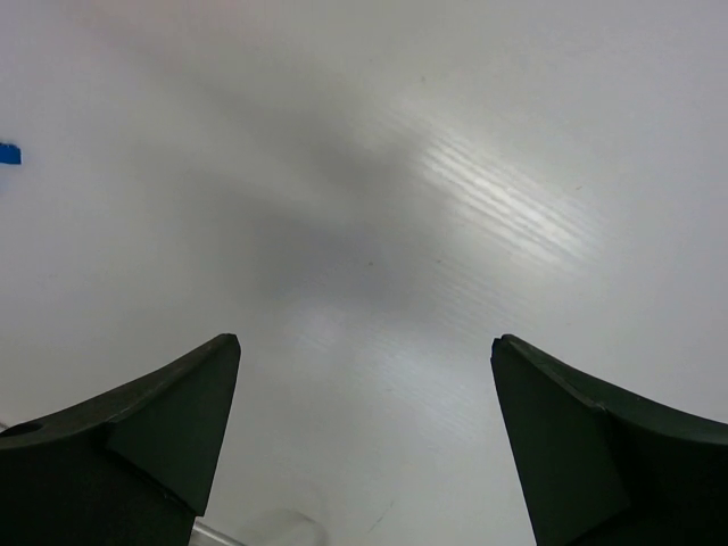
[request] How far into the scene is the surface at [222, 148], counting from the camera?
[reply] 10.2 inches
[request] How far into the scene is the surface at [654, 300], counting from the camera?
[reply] 10.6 inches
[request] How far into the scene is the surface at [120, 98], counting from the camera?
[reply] 10.1 inches
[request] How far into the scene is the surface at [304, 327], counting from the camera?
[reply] 11.3 inches
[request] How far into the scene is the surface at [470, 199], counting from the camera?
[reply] 10.2 inches
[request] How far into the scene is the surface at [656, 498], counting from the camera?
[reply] 2.6 inches
